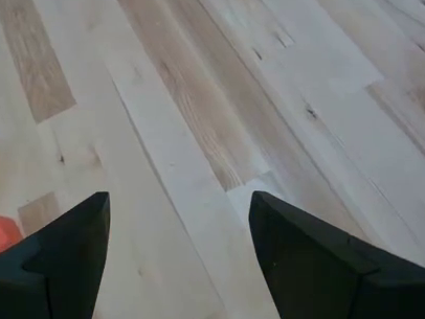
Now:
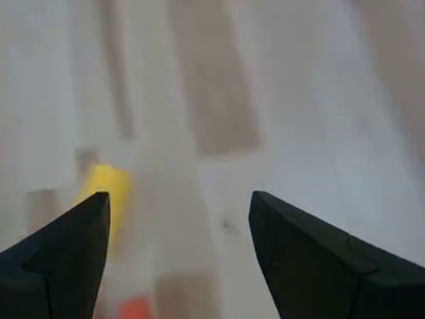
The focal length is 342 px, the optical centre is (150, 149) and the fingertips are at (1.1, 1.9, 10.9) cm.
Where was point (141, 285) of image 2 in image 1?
[10, 214]
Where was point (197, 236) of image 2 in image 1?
[42, 173]
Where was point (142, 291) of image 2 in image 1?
[9, 216]
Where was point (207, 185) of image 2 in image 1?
[45, 138]
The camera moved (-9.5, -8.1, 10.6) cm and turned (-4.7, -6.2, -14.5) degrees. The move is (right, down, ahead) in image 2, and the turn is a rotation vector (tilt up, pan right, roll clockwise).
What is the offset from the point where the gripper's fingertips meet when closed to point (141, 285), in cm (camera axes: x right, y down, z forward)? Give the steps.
In image 1: (10, 214)
Lens distortion: small
Without the rotation = (10, 214) rotated by (4.7, 6.2, 14.5) degrees = (44, 153)
Disparity in y = 153 − 285 = -132 px
Pixels from centre = 153 − 149 = 4 px
Depth = (focal length × move down − pixels from centre × move ahead) ÷ disparity = (342 × (-8.1) − 4 × 10.6) ÷ (-132) = (-2770.2 − 42.4) ÷ (-132) = -2812.6 ÷ (-132) = 21.3 cm
Right of the camera = (x − centre x) × depth ÷ focal length = (141 − 150) × 21.3 ÷ 342 = -0.6 cm
Down from the camera = (y − centre y) × depth ÷ focal length = (285 − 149) × 21.3 ÷ 342 = 8.5 cm
From the fingertips = (right, down, depth) − fingertips = (-0.6, 8.5, 21.3) − (1.1, 1.9, 10.9) = (-1.7, 6.6, 10.4) cm
Would the fingertips close on that exact spot? no
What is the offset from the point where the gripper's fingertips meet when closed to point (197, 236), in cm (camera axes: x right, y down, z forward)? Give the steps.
In image 1: (42, 173)
Lens distortion: small
Without the rotation = (42, 173) rotated by (4.7, 6.2, 14.5) degrees = (82, 122)
Disparity in x = 82 − 197 = -115 px
Pixels from centre = 82 − 150 = -68 px
Depth = (focal length × move right − pixels from centre × move ahead) ÷ disparity = (342 × (-9.5) − (-68) × 10.6) ÷ (-115) = (-3249 − (-720.8)) ÷ (-115) = -2528.2 ÷ (-115) = 22.0 cm
Right of the camera = (x − centre x) × depth ÷ focal length = (197 − 150) × 22.0 ÷ 342 = 3.0 cm
Down from the camera = (y − centre y) × depth ÷ focal length = (236 − 149) × 22.0 ÷ 342 = 5.6 cm
From the fingertips = (right, down, depth) − fingertips = (3.0, 5.6, 22.0) − (1.1, 1.9, 10.9) = (1.9, 3.7, 11.1) cm
Would the fingertips close on that exact spot? no
